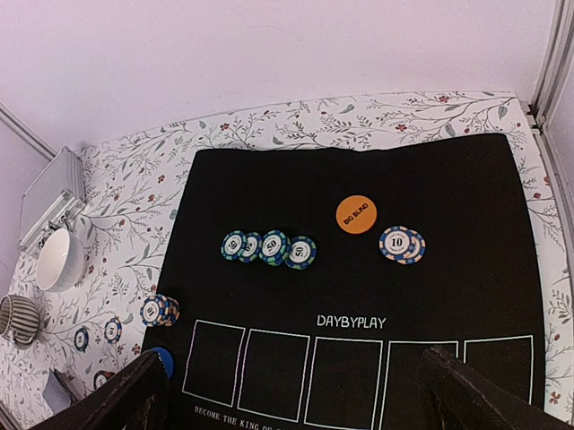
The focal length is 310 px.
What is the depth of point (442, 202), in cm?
32.0
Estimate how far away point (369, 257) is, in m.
0.32
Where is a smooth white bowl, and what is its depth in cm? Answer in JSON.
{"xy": [52, 281], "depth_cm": 43.1}
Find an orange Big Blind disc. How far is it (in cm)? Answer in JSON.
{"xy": [355, 215], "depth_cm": 35.2}
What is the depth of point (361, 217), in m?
0.35
